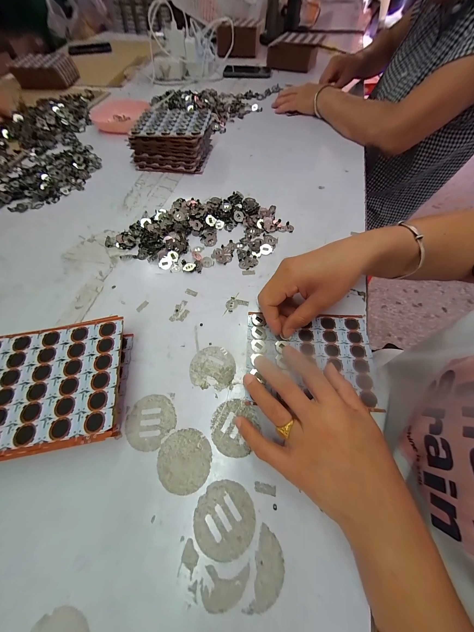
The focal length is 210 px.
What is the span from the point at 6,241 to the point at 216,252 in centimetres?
37.1

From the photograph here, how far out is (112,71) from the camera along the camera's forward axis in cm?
95.9

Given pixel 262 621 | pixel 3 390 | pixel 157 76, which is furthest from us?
pixel 157 76

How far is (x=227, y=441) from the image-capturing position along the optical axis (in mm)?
218

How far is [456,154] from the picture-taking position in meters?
0.523

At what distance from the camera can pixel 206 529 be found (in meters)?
0.187

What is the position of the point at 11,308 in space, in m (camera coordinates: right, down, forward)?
(-0.327, -0.011, 0.304)

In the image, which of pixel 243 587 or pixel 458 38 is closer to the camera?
pixel 243 587

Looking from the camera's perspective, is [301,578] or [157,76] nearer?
[301,578]

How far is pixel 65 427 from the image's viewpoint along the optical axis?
18.6cm

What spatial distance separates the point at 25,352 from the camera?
22.1 cm

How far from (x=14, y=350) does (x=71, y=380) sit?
8.0 cm

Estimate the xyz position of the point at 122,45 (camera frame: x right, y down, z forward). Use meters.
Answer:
(-0.509, -1.206, 0.933)

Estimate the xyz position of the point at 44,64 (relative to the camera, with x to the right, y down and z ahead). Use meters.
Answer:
(-0.593, -0.776, 0.647)

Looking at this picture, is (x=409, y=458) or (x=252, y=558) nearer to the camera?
(x=252, y=558)

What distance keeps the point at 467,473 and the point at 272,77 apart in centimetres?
111.0

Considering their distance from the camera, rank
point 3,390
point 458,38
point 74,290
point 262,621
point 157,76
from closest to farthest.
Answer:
point 262,621, point 3,390, point 74,290, point 458,38, point 157,76

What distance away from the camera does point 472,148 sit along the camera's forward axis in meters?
0.518

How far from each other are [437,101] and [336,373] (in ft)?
1.845

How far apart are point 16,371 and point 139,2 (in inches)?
67.17

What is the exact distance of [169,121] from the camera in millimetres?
429

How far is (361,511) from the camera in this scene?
6.28 inches

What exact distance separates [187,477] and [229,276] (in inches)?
9.82
